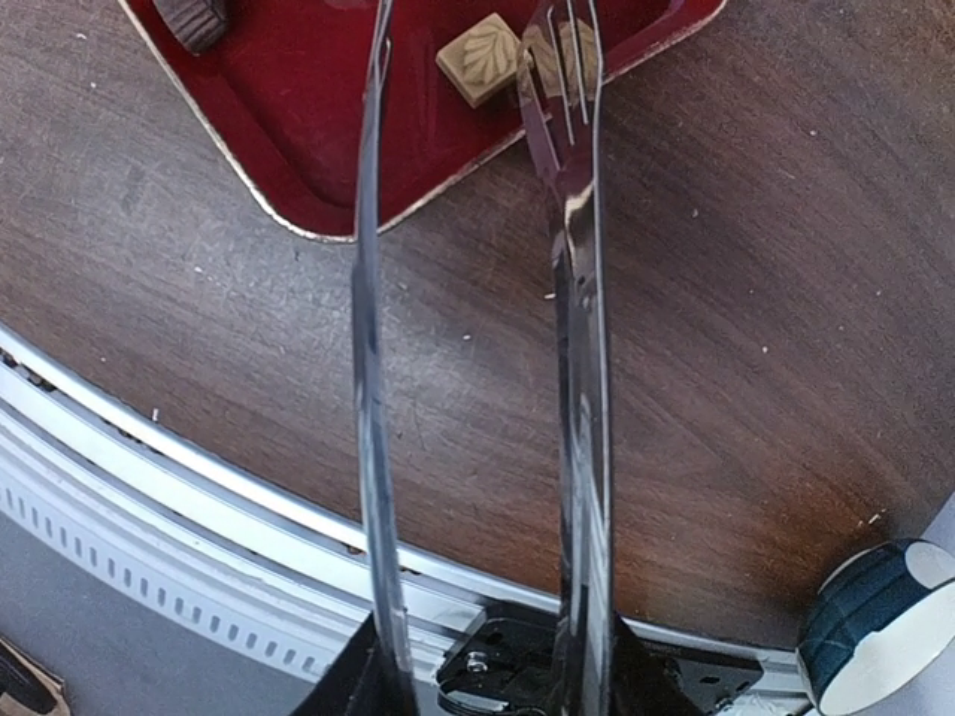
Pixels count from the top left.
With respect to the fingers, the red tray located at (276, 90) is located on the left.
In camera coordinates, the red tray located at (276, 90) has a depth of 139 mm.
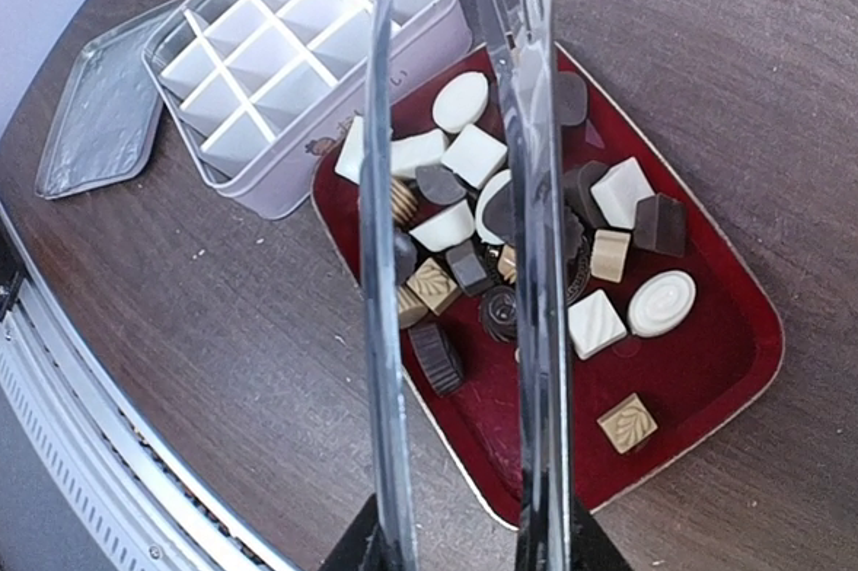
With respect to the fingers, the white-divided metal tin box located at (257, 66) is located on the left.
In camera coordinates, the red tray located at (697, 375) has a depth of 223 mm.
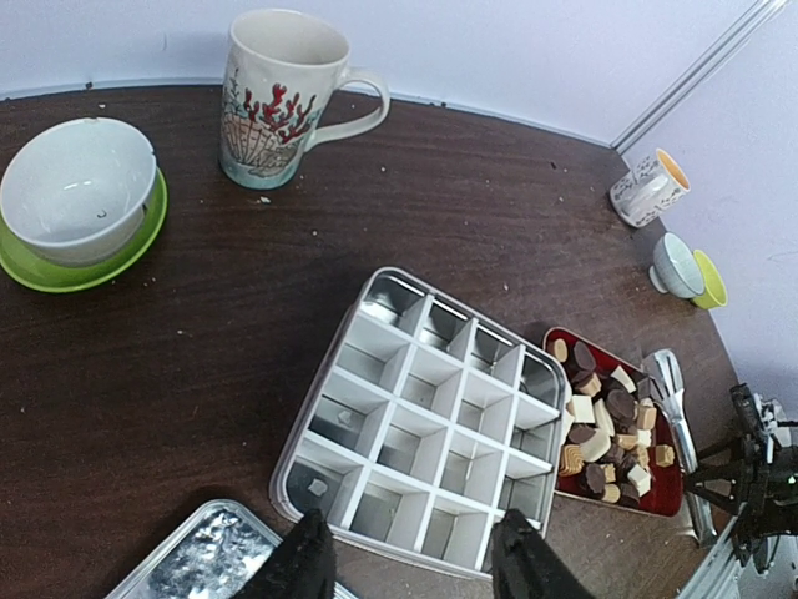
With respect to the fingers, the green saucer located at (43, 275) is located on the left.
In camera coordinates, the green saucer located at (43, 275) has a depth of 216 mm.
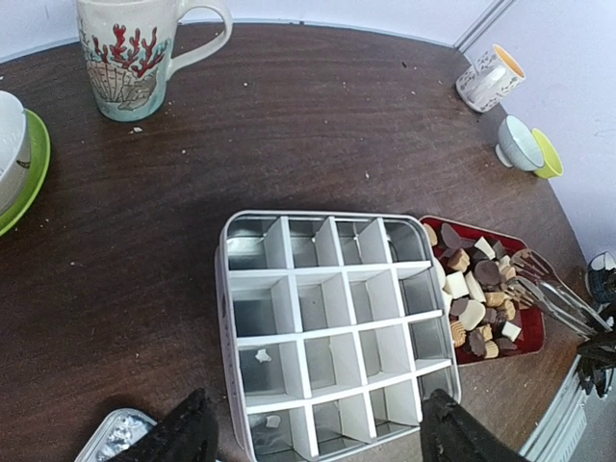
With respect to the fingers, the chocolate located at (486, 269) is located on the right.
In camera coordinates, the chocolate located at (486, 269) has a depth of 343 mm.
